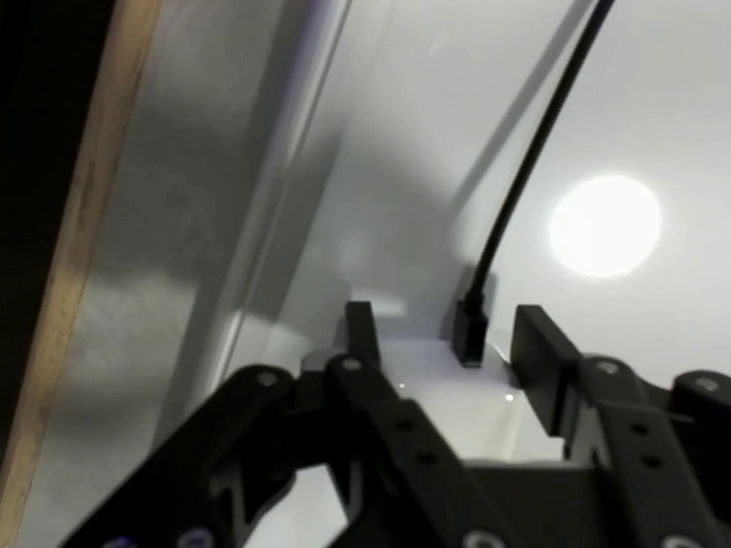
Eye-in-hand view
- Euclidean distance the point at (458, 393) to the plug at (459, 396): 0.1 centimeters
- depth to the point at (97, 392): 19.1 centimeters
